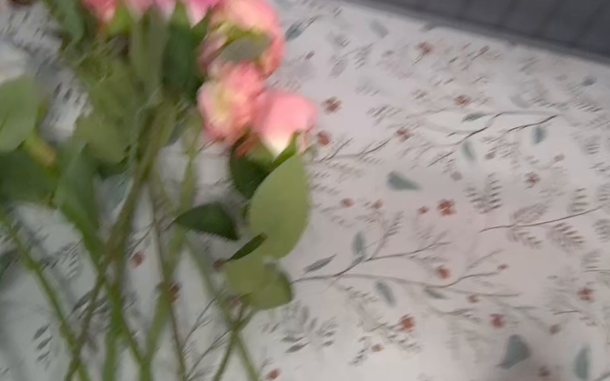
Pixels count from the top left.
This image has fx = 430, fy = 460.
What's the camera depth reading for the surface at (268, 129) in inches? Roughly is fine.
Approximately 13 inches.
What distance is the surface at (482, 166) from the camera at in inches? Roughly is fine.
Roughly 16 inches from the viewpoint.
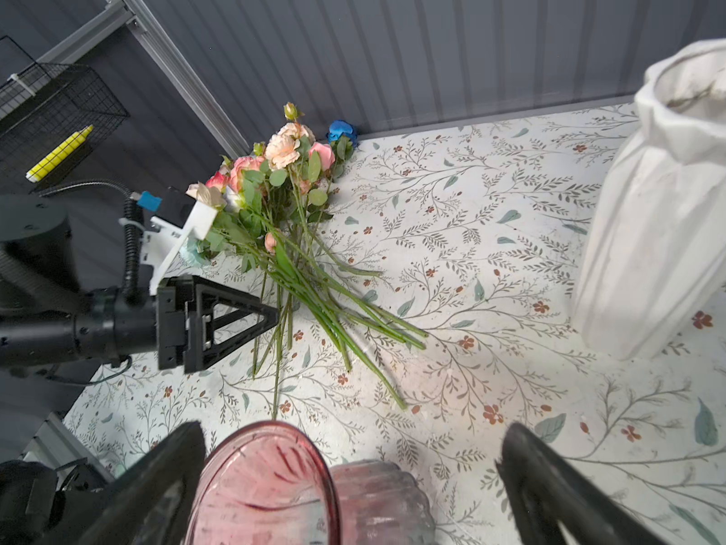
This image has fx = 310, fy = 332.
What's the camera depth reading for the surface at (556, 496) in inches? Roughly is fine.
Approximately 3 inches.
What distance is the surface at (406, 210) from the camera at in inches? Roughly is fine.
Roughly 20 inches from the viewpoint.
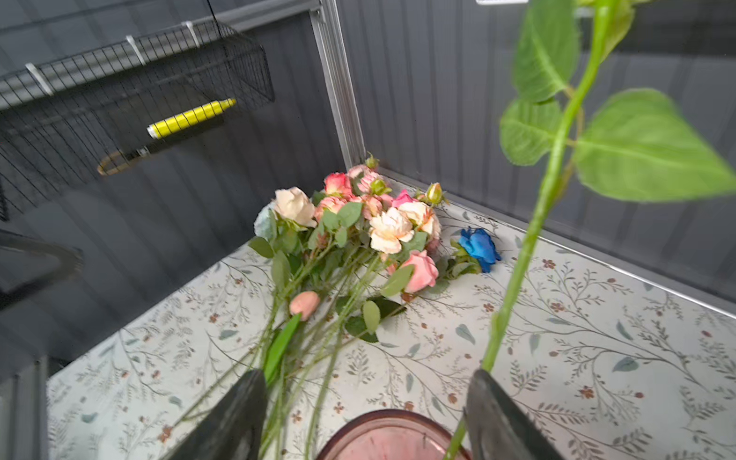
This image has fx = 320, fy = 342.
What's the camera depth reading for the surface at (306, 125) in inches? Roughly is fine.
Approximately 29 inches.
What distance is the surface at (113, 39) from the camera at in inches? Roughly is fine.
Roughly 18 inches from the viewpoint.
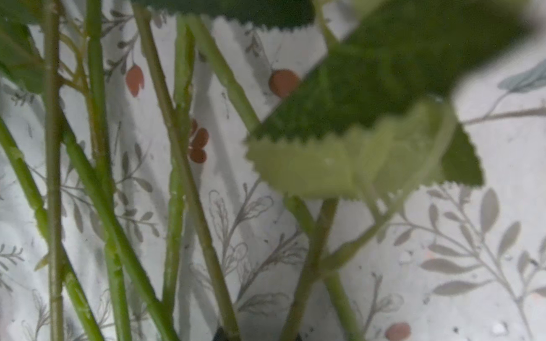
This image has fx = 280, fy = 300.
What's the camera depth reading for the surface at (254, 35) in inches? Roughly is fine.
Approximately 4 inches.
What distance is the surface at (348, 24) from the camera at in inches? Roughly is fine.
Roughly 3 inches from the viewpoint.
